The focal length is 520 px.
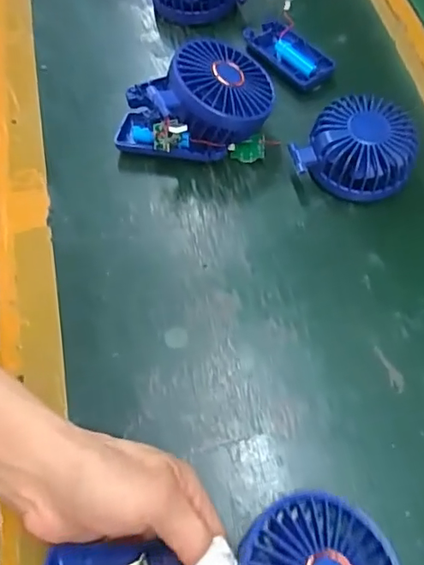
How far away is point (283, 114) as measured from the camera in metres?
0.477

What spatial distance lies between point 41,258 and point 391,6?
0.446 metres

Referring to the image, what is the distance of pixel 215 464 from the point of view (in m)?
0.337

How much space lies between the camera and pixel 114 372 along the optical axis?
0.365 metres

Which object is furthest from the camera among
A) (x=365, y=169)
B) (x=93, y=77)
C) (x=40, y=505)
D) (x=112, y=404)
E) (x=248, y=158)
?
(x=93, y=77)

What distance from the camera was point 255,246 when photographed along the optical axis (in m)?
0.408

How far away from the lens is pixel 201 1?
0.506 meters

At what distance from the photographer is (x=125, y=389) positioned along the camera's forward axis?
1.179 ft

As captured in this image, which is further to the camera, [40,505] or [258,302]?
[258,302]

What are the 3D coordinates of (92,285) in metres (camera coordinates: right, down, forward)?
(-0.088, 0.002, 0.397)

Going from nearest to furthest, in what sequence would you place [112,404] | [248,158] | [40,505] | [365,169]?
1. [40,505]
2. [112,404]
3. [365,169]
4. [248,158]

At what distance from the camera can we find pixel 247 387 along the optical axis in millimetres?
361

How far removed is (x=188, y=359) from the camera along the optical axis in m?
0.370

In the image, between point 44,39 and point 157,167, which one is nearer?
point 157,167

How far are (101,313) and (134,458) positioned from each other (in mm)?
143

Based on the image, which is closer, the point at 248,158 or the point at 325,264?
the point at 325,264

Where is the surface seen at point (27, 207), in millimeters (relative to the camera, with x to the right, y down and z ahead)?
(-150, -62, 433)

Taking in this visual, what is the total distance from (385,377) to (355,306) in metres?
0.054

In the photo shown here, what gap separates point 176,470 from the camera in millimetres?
270

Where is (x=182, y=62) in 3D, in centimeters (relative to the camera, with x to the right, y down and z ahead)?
(-2.3, -17.4, 40.2)

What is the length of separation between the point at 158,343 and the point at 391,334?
16.7 cm

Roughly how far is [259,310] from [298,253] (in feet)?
0.192

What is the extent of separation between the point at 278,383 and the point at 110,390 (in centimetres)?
11.5
